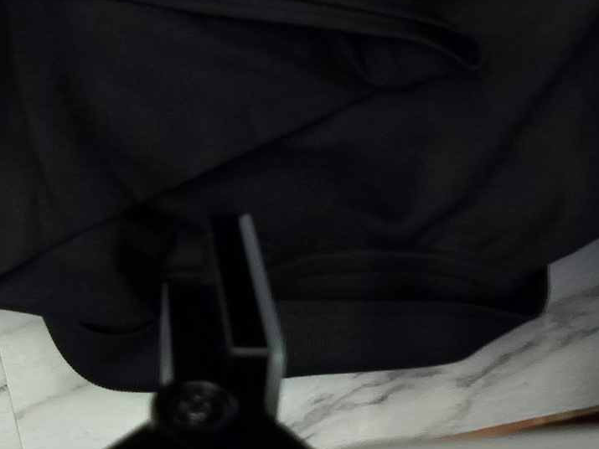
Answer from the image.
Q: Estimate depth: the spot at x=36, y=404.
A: 0.347 m
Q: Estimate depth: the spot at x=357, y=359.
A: 0.343 m
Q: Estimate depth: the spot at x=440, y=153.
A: 0.343 m
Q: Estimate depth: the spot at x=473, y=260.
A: 0.359 m
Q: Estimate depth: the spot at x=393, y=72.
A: 0.325 m
